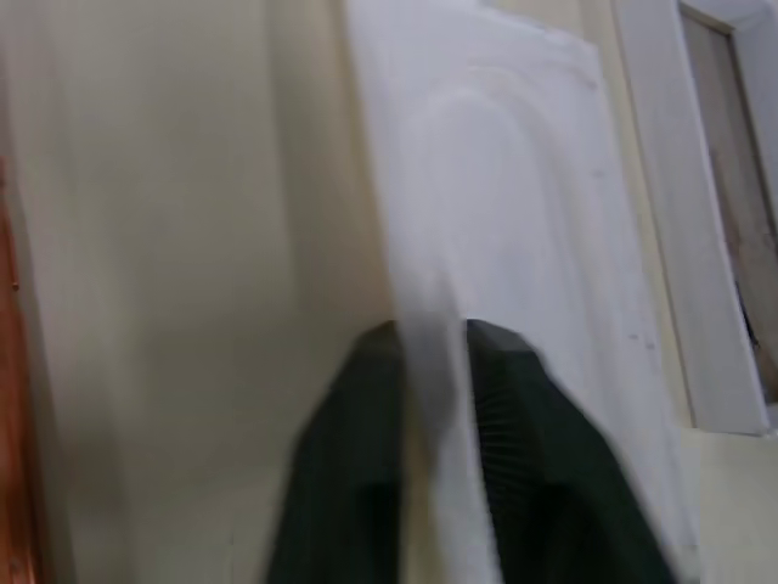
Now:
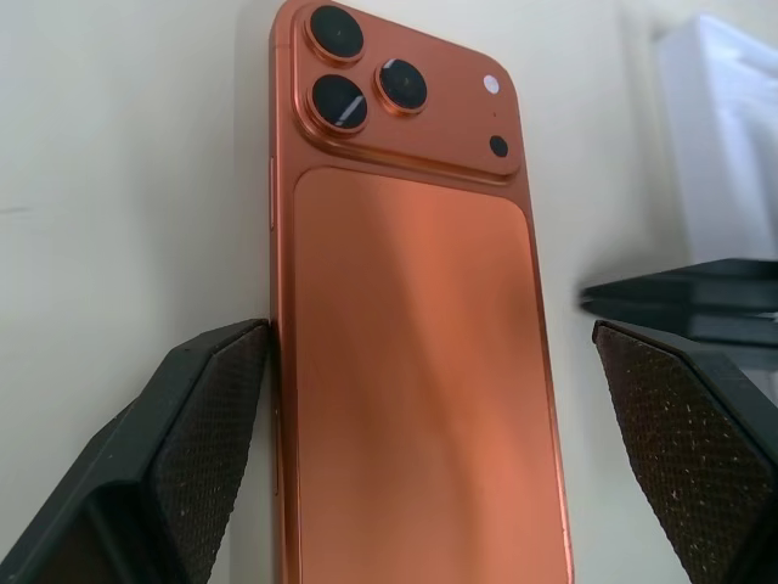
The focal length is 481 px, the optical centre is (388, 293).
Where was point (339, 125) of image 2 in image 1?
out of view
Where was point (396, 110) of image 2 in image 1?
out of view
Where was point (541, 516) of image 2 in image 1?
out of view
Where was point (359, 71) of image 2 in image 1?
out of view
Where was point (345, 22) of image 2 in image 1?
out of view
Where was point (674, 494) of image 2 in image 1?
on the gripper
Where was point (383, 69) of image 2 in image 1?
out of view
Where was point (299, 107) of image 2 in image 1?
out of view
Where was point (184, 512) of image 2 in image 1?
on the gripper
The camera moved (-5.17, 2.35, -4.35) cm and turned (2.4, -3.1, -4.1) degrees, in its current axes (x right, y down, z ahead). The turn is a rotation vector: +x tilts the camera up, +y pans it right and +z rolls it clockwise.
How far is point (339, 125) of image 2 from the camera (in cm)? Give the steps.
In image 1: out of view, so can't triangulate
Estimated depth ≈ 10.1 cm
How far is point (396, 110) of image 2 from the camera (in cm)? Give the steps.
In image 1: out of view, so can't triangulate
Estimated depth ≈ 11.0 cm
